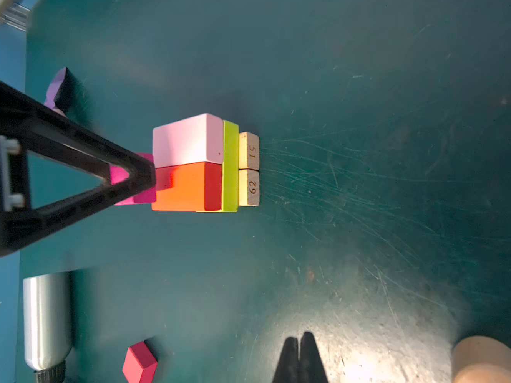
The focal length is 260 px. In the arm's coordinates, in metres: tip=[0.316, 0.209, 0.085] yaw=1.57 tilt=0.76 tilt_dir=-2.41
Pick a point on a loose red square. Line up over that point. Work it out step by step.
Loose red square: pixel (139, 367)
Where the gripper would land: (355, 298)
Error right in the picture: about -0.213 m
Error up in the picture: about -0.089 m
Picture right, in the arm's axes = (cos(yaw), sin(yaw)) = (cos(1.57), sin(1.57)) = (0.001, 1.000)
Picture up, in the arm's axes = (-sin(yaw), cos(yaw)) = (-1.000, 0.001)
Move = error right * picture right + error up * picture up = -0.213 * (0.001, 1.000) + (-0.089) * (-1.000, 0.001) = (0.089, -0.213) m
Target = tip + move = (0.316, 0.209) + (0.089, -0.213) = (0.405, -0.004) m
Distance to move = sqrt(0.089^2 + (-0.213)^2) = 0.231 m
Already lined up (within 0.02 m)? 0.231 >= 0.02, so no
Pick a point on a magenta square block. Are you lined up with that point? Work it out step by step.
Magenta square block: pixel (147, 196)
Where the gripper would land: (355, 298)
Error right in the picture: about -0.111 m
Error up in the picture: about 0.058 m
Picture right, in the arm's axes = (cos(yaw), sin(yaw)) = (cos(1.57), sin(1.57)) = (0.001, 1.000)
Picture up, in the arm's axes = (-sin(yaw), cos(yaw)) = (-1.000, 0.001)
Move = error right * picture right + error up * picture up = -0.111 * (0.001, 1.000) + 0.058 * (-1.000, 0.001) = (-0.058, -0.111) m
Target = tip + move = (0.316, 0.209) + (-0.058, -0.111) = (0.258, 0.098) m
Distance to move = sqrt((-0.058)^2 + (-0.111)^2) = 0.125 m
Lined up (within 0.02 m)? 0.125 >= 0.02, so no
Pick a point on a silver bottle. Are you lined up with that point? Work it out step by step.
Silver bottle: pixel (47, 321)
Where the gripper would land: (355, 298)
Error right in the picture: about -0.407 m
Error up in the picture: about -0.079 m
Picture right, in the arm's axes = (cos(yaw), sin(yaw)) = (cos(1.57), sin(1.57)) = (0.001, 1.000)
Picture up, in the arm's axes = (-sin(yaw), cos(yaw)) = (-1.000, 0.001)
Move = error right * picture right + error up * picture up = -0.407 * (0.001, 1.000) + (-0.079) * (-1.000, 0.001) = (0.079, -0.407) m
Target = tip + move = (0.316, 0.209) + (0.079, -0.407) = (0.395, -0.198) m
Distance to move = sqrt(0.079^2 + (-0.407)^2) = 0.415 m
Lined up (within 0.02 m)? 0.415 >= 0.02, so no
